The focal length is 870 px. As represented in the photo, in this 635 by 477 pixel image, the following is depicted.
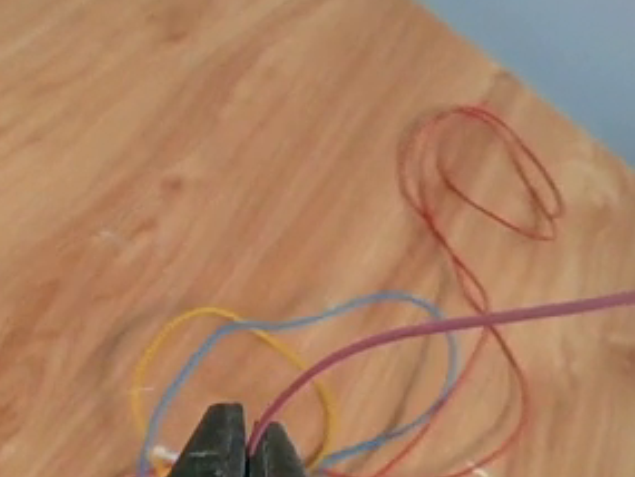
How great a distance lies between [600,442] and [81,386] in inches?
10.46

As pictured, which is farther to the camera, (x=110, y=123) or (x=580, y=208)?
(x=580, y=208)

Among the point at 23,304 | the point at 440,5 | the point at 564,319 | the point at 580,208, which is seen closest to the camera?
the point at 23,304

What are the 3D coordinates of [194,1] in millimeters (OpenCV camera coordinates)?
(-68, -128, 484)

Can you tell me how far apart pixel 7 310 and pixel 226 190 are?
0.419 feet

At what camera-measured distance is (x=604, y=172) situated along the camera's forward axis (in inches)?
23.15

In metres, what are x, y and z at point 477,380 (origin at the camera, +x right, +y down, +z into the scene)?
(0.077, 0.069, 0.426)

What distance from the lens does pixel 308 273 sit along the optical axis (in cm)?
41.2

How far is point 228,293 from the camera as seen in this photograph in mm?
382

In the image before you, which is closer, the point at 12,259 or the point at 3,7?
the point at 12,259

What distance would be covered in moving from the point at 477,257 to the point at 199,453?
37.4 cm

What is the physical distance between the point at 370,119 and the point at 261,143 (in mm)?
81

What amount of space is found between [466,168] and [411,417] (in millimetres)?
179

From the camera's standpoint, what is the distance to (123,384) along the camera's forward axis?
331mm

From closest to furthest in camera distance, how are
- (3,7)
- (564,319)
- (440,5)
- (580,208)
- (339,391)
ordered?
(339,391)
(3,7)
(564,319)
(580,208)
(440,5)

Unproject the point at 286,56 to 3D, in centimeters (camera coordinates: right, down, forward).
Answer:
(-1.8, -10.0, 49.4)

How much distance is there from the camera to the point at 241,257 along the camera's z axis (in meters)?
0.397

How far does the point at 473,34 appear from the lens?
67.0cm

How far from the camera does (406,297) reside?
1.425 feet

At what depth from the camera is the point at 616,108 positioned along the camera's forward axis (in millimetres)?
666

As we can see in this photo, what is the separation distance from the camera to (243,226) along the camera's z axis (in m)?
0.409

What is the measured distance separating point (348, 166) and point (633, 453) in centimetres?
20.9
